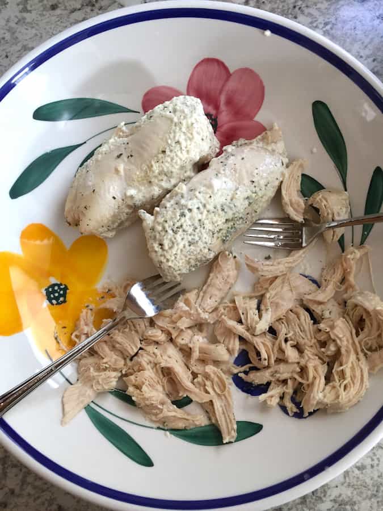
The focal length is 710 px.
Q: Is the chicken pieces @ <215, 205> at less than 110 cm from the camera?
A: yes
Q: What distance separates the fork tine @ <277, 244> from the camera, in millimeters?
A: about 523 mm
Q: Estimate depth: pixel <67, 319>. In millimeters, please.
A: about 524 mm
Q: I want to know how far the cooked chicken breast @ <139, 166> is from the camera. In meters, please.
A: about 0.498 m
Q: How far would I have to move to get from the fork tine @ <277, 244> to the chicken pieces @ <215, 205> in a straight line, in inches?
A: about 2.4 in
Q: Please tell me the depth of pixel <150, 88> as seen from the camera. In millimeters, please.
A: about 529 mm
